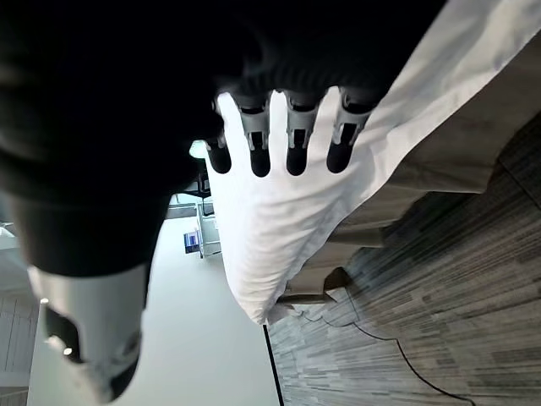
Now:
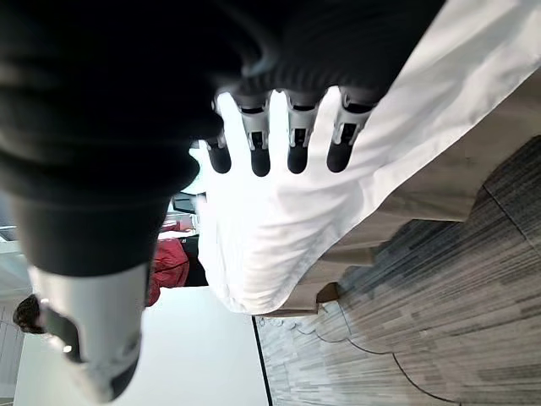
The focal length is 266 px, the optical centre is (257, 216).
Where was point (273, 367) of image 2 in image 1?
[280, 355]
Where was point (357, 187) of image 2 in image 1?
[369, 153]
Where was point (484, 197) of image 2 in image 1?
[500, 172]
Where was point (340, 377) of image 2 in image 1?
[348, 363]
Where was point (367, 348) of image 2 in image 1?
[375, 334]
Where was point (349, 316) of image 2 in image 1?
[357, 302]
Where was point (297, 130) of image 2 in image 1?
on the gripper
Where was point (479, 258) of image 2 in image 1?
[494, 237]
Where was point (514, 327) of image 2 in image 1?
[531, 307]
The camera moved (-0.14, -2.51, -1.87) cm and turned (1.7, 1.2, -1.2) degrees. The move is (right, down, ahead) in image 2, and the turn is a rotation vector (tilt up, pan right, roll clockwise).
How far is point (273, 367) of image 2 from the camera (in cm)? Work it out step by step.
Same point in image 1: (280, 355)
Lens distortion: small
With the camera's turn undone = (280, 355) rotated by (-1.7, -1.2, 1.2) degrees = (272, 365)
Parallax in y = 365 − 367 = -2 px, too small to triangulate
Estimated depth ≈ 227.4 cm
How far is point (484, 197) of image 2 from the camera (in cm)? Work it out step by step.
Same point in image 1: (500, 172)
Lens distortion: small
With the camera's turn undone = (500, 172) rotated by (-1.7, -1.2, 1.2) degrees = (490, 186)
Parallax in y = 186 − 197 = -11 px
Pixels from centre = 186 − 216 = -30 px
Depth = (focal length × move down − pixels from centre × move ahead) / parallax = (266 × (-2.51) − (-30) × (-1.87)) / (-11) = (-667.66 − 56.1) / (-11) = -723.76 / (-11) = 65.8 cm
